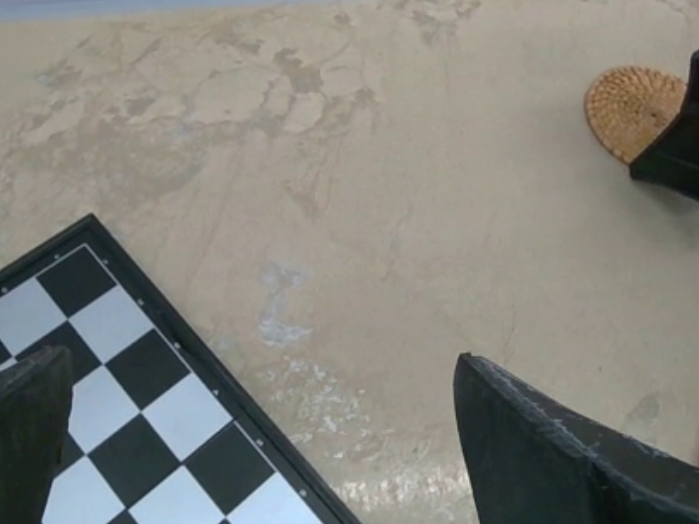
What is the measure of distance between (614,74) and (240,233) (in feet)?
1.12

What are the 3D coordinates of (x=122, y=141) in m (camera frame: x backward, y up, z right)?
(-0.459, 0.085, -0.160)

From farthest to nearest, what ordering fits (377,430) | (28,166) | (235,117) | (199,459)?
(235,117), (28,166), (377,430), (199,459)

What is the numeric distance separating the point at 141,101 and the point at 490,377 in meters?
0.42

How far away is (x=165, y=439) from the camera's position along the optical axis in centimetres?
35.3

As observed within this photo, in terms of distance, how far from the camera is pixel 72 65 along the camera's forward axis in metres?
0.48

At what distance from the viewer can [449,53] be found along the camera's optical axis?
0.55 m

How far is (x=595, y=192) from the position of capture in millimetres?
504

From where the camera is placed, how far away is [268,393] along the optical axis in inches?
15.56

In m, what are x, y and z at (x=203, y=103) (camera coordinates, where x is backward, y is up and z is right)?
(-0.484, 0.117, -0.108)

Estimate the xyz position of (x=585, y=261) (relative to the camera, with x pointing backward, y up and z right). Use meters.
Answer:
(-0.475, 0.001, 0.162)

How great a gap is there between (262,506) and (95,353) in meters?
0.13

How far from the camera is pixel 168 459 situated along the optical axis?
34.8 cm

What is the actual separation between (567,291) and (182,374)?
0.26m

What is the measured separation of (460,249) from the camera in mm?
463

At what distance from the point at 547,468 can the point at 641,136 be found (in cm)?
49.6

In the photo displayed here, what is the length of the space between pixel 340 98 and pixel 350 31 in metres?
0.07

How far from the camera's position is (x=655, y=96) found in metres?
0.56

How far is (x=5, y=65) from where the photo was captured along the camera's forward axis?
473 millimetres

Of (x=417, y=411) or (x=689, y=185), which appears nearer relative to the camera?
(x=417, y=411)

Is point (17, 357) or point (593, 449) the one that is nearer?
point (593, 449)

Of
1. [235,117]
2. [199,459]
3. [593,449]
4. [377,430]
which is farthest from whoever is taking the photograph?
[235,117]
